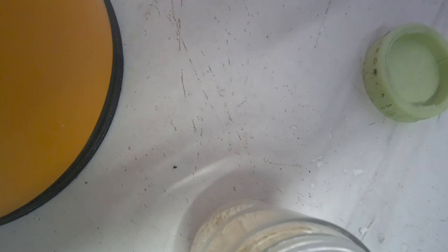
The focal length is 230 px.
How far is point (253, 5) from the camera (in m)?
0.196
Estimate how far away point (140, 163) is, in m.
0.174
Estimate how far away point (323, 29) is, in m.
0.202
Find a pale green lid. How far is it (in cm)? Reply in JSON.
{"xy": [411, 68], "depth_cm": 20.1}
